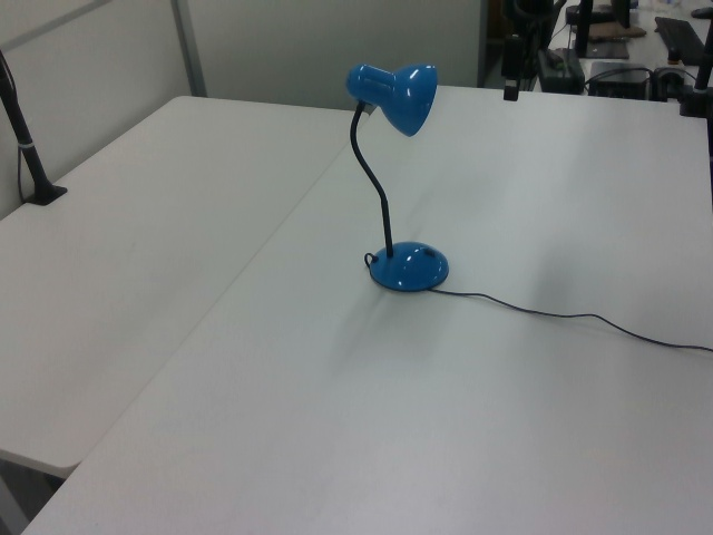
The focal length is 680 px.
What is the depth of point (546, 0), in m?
0.96
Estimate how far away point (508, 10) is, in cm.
97.9
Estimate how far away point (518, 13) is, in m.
0.97
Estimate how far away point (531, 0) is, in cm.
95.3
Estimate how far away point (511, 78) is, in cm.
100.5
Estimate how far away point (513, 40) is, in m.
0.96
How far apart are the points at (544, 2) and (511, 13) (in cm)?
4.6
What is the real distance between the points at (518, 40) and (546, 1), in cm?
6.7
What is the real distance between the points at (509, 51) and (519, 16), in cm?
5.2
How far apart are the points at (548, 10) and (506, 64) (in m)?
0.09
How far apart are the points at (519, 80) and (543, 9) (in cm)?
10.3
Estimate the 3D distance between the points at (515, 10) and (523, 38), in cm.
4.5
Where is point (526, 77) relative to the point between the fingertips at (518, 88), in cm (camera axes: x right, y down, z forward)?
2.0, -2.6, 2.9
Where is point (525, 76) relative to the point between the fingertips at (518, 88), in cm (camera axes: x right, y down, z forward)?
1.8, -2.7, 2.9
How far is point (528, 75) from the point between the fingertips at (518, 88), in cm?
4.4
